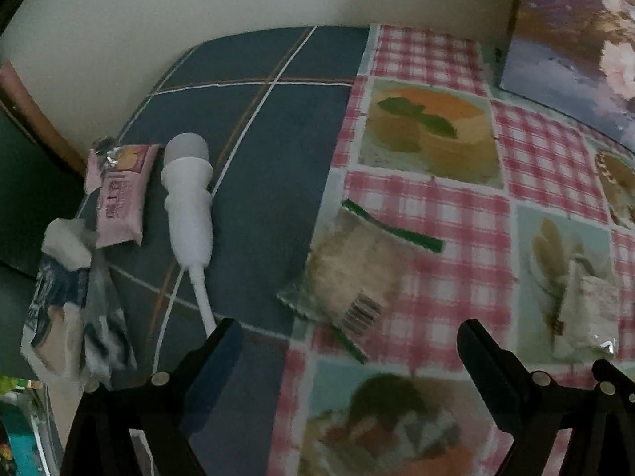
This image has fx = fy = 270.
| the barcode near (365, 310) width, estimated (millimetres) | 15 |
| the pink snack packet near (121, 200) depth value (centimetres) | 16.2 |
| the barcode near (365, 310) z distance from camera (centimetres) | 13.8 |
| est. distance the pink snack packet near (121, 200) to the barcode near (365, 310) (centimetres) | 20.7 |
